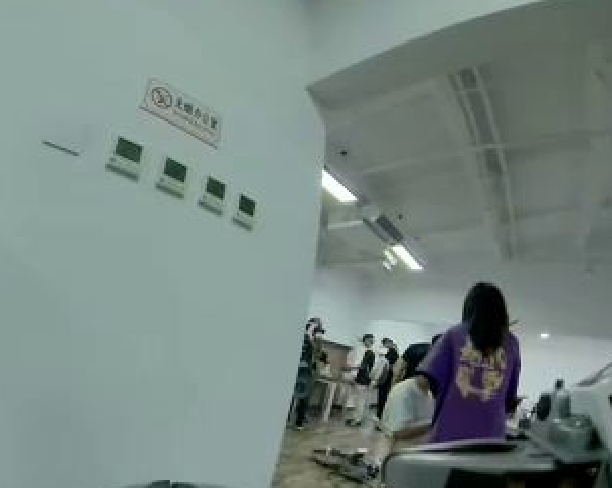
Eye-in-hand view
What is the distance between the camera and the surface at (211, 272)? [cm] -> about 86.1 centimetres
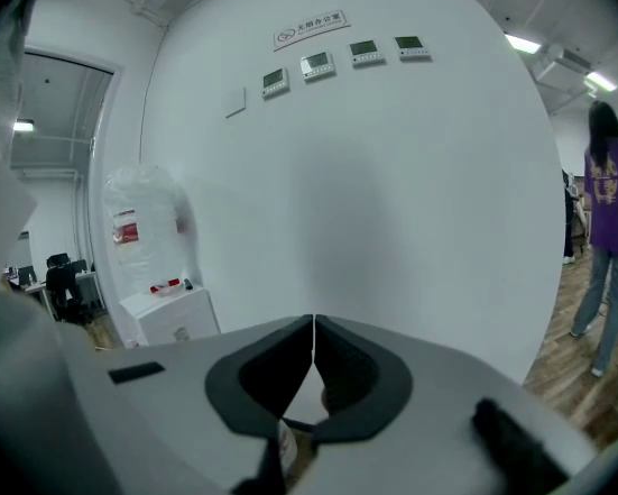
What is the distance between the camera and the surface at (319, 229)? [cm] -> about 42.6 centimetres
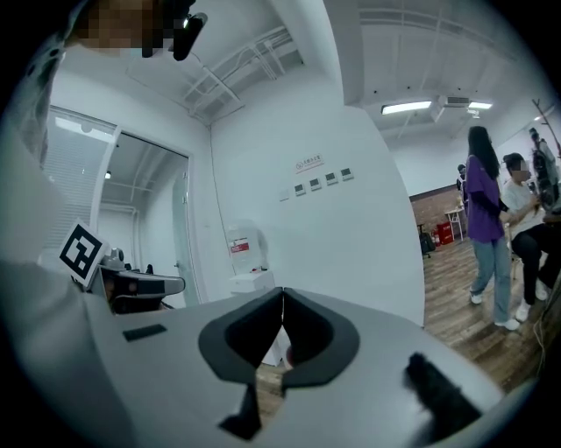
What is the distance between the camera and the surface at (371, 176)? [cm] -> about 89.3 centimetres
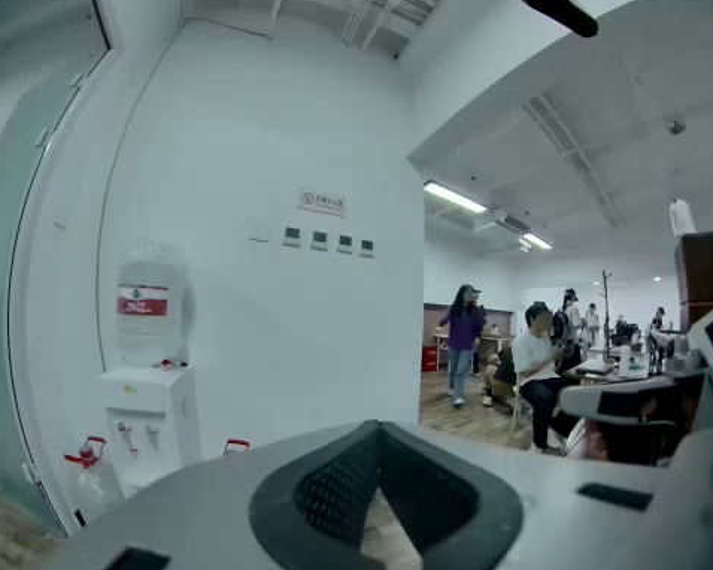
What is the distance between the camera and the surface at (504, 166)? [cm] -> about 332.0 centimetres
